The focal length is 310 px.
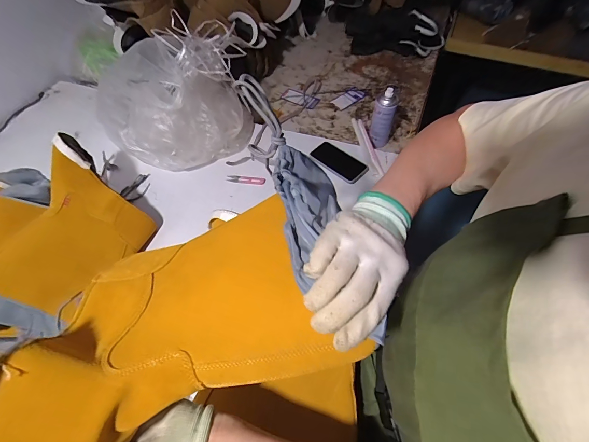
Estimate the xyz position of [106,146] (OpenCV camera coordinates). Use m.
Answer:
(-0.553, -0.220, 0.923)

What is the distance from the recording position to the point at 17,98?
44.92 inches

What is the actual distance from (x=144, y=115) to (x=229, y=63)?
0.818 ft

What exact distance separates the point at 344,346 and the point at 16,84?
4.846 feet

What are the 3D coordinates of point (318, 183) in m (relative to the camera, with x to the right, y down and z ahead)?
(0.027, -0.041, 0.343)

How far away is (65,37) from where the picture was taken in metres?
1.157

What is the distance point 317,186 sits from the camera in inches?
13.38

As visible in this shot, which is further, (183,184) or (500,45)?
(500,45)

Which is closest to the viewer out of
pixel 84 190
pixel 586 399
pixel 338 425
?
pixel 586 399

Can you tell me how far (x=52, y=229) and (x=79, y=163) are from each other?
145 mm

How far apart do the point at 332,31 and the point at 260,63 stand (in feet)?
1.511

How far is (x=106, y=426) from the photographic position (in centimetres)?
24.9

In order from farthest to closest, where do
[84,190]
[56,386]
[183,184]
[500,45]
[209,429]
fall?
[500,45], [183,184], [84,190], [209,429], [56,386]

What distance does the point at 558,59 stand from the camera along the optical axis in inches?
54.63

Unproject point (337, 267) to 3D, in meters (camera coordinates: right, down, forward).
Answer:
(0.034, 0.036, 0.238)

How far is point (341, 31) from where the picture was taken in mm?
1322

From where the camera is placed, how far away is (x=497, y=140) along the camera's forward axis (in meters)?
0.316

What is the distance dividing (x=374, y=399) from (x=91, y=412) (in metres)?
0.332

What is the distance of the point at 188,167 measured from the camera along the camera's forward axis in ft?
2.765

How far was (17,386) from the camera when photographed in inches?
8.95

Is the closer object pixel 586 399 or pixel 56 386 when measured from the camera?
pixel 586 399

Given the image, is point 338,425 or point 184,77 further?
point 184,77

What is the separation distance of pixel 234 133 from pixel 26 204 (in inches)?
19.59
